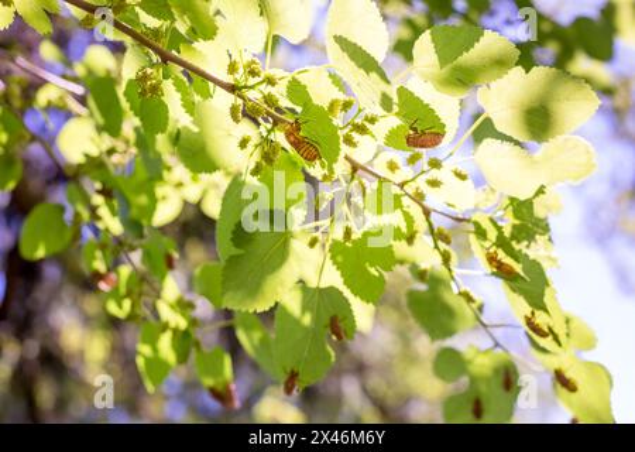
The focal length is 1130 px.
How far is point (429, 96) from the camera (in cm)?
63.4
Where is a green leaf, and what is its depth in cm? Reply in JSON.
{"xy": [538, 103], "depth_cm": 63.8}
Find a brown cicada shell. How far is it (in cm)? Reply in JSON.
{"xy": [301, 143], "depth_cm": 60.7}
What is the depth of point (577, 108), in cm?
62.9
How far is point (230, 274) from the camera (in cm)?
66.9
